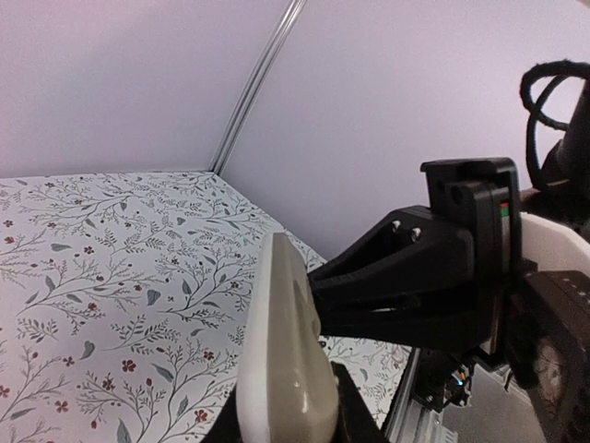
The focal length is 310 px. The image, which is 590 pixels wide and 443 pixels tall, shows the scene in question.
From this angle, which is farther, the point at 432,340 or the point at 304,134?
the point at 304,134

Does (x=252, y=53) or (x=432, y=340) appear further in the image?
(x=252, y=53)

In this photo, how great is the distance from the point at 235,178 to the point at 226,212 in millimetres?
241

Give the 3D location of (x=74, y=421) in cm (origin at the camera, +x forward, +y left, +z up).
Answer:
(20.1, 20.3, -18.9)

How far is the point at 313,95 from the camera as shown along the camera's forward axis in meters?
0.789

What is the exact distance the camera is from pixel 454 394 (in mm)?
490

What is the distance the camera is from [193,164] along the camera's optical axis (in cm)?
86.3

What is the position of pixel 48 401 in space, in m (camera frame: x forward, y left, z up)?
(0.199, 0.231, -0.174)

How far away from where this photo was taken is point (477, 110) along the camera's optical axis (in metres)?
0.606

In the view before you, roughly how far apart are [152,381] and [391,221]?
30.1 cm

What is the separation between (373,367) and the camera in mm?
481

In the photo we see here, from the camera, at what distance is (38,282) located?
0.985ft

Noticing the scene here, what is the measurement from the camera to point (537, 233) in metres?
0.098

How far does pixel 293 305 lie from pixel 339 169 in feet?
2.370

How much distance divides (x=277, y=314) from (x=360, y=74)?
771mm

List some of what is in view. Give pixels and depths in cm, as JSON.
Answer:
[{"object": "remote", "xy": [281, 351], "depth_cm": 6.3}]

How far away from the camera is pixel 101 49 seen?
0.450 metres

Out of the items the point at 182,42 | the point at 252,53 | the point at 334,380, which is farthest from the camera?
the point at 252,53
